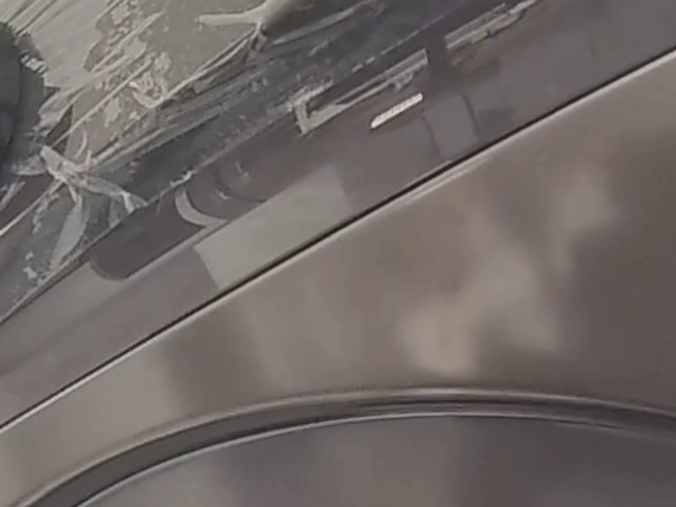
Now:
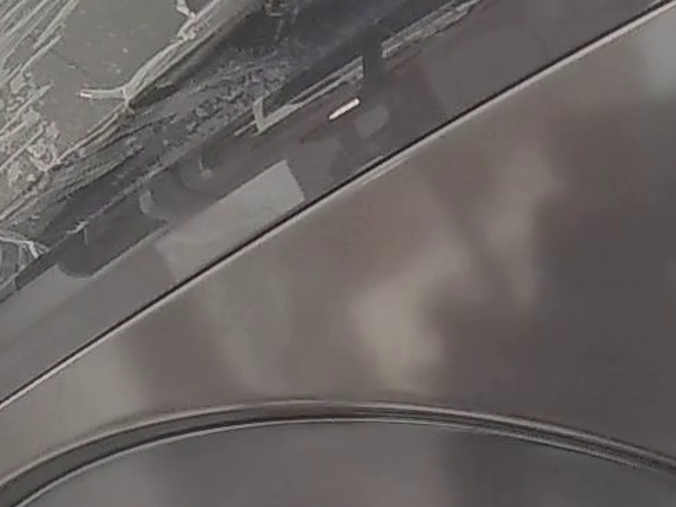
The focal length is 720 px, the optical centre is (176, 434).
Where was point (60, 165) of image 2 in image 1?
[170, 101]
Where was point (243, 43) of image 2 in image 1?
out of view
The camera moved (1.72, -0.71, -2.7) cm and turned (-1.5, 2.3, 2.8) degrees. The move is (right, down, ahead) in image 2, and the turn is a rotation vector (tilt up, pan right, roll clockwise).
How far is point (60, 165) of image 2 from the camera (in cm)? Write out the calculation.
In image 1: (170, 101)
Lens distortion: too large to triangulate
Estimated depth ≈ 16.3 cm
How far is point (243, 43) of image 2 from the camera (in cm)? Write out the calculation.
In image 1: out of view, so can't triangulate
Estimated depth ≈ 13.6 cm
